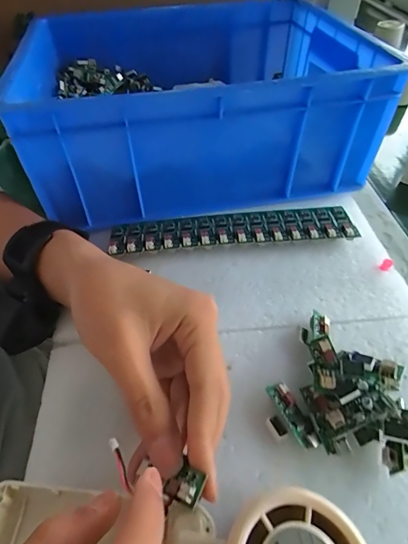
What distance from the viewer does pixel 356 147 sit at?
330 mm

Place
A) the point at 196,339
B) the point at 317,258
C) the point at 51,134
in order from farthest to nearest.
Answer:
the point at 317,258 > the point at 51,134 > the point at 196,339

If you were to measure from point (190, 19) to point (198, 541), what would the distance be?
0.513 m

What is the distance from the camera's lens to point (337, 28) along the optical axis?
1.139 feet

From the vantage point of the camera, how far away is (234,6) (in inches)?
16.43

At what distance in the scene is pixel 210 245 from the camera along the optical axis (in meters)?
0.300

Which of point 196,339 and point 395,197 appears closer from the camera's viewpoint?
point 196,339

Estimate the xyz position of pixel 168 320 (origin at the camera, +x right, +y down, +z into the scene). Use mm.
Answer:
(-19, 26, 195)

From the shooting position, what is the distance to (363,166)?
0.348m

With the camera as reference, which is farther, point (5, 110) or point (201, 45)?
point (201, 45)

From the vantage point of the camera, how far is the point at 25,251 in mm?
249

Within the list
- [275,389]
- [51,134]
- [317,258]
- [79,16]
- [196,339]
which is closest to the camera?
[196,339]

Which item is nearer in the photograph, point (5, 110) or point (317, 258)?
point (5, 110)

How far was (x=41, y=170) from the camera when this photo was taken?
0.905 feet

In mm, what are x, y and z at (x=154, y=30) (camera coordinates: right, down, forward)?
(-65, -314, 426)

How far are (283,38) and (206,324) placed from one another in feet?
1.460

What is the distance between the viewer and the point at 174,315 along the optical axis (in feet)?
0.639

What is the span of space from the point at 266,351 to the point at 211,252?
9.6 centimetres

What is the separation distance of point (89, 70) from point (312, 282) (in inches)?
14.39

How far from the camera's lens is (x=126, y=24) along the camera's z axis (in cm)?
41.9

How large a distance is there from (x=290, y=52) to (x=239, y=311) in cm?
39.1

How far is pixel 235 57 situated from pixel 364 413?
446 millimetres

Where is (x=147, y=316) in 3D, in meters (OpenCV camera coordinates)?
(-0.031, 0.024, 0.195)
